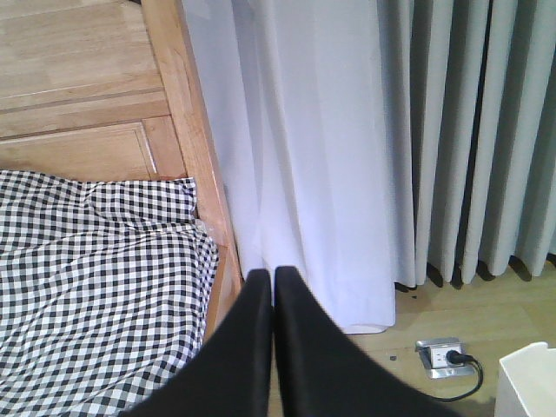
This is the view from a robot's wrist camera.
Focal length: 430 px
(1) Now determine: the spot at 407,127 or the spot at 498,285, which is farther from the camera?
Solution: the spot at 498,285
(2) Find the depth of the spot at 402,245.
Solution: about 1281 mm
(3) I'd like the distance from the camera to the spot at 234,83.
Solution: about 1005 mm
